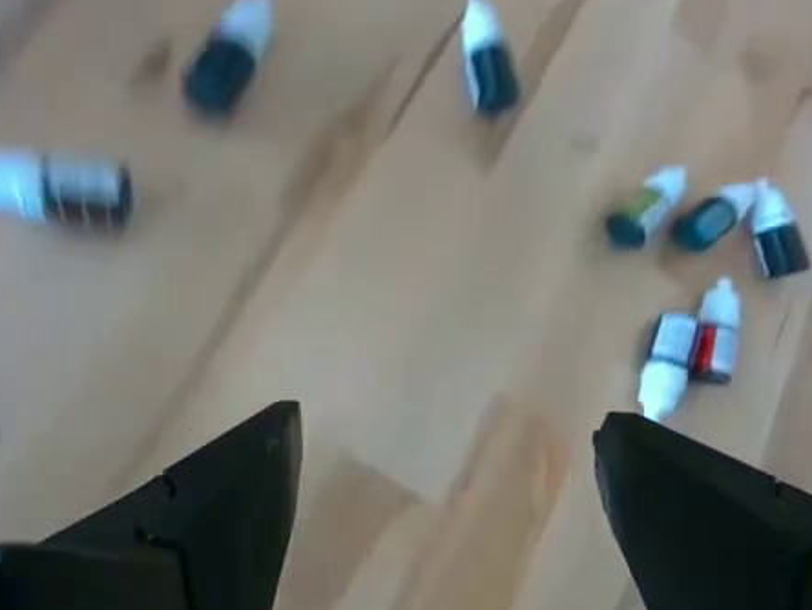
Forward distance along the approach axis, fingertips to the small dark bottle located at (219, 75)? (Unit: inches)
approx. 4.9 inches
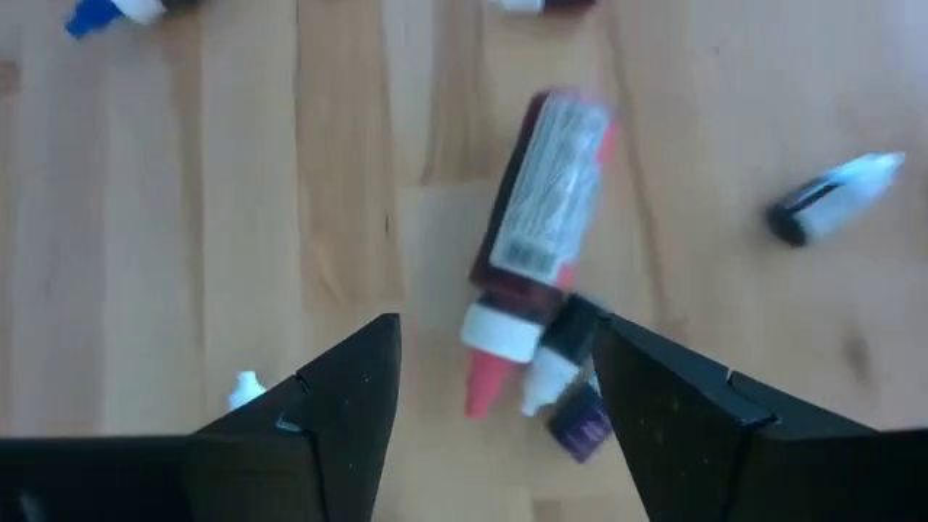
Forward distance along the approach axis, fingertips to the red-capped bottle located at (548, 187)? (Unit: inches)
approx. 2.5 inches
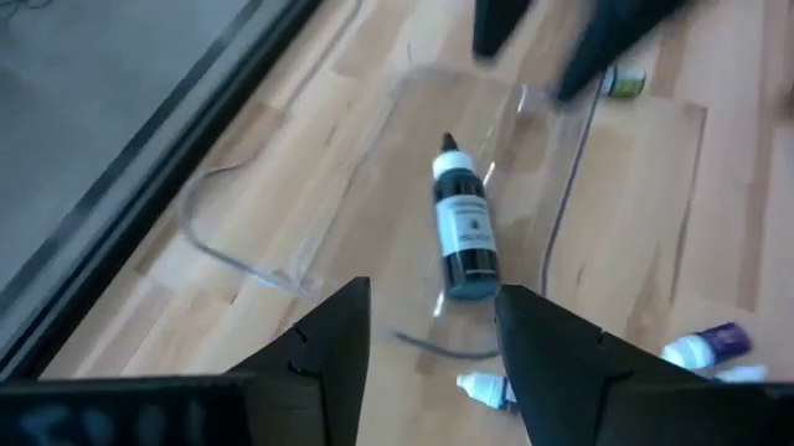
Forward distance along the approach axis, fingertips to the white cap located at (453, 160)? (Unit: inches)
approx. 6.6 inches
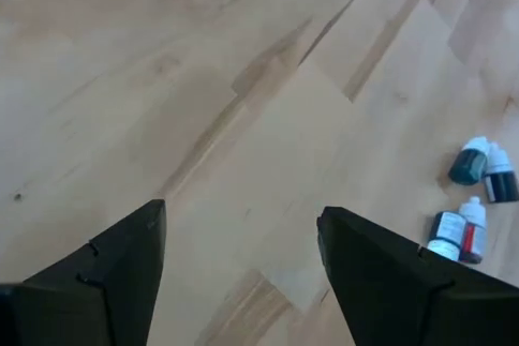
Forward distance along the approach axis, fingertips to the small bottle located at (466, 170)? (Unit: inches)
approx. 5.2 inches
